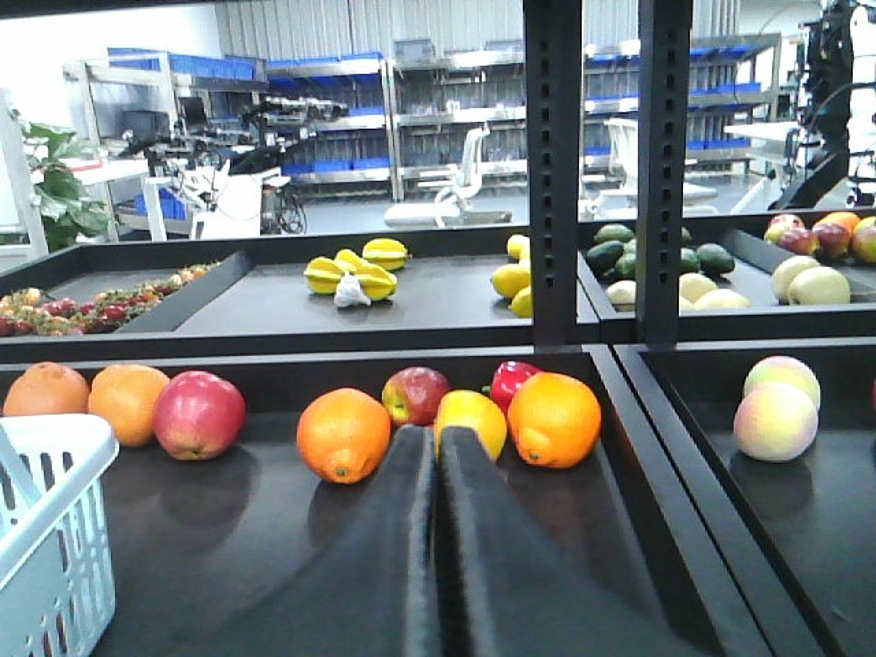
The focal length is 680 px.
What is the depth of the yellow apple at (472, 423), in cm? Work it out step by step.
Real size ≈ 7.0 cm
Edge pixels: (436, 417), (506, 429)
Apparent size = √((506 - 436)² + (429 - 417)²) = 71 px
Distance from the camera = focal length × real size / apparent size = 680 × 7.0 / 71 = 67.0 cm
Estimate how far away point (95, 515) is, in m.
0.47
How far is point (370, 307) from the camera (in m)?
1.25
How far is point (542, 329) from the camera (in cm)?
82.9
